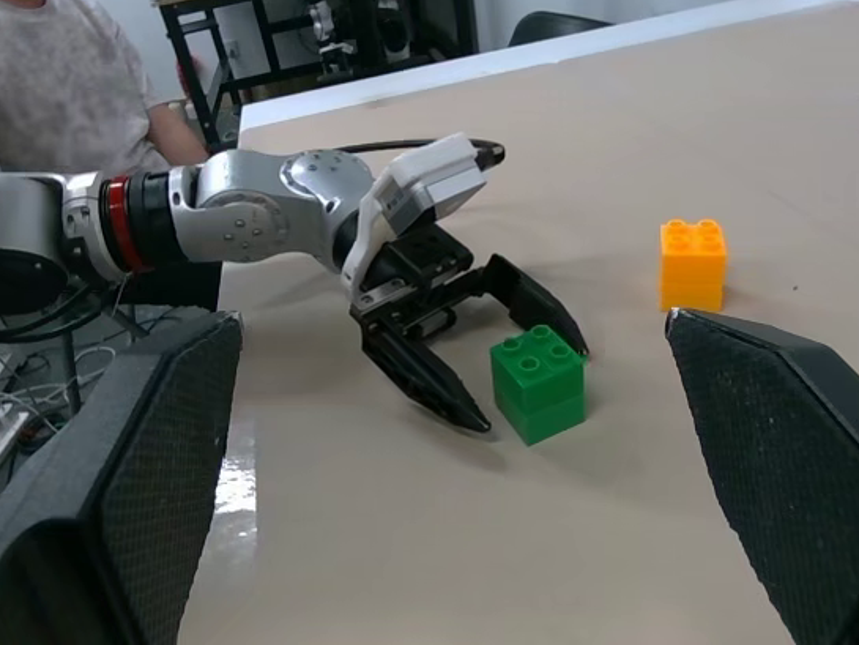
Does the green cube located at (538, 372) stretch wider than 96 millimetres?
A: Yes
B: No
B
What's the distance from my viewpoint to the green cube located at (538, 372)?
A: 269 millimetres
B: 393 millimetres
A
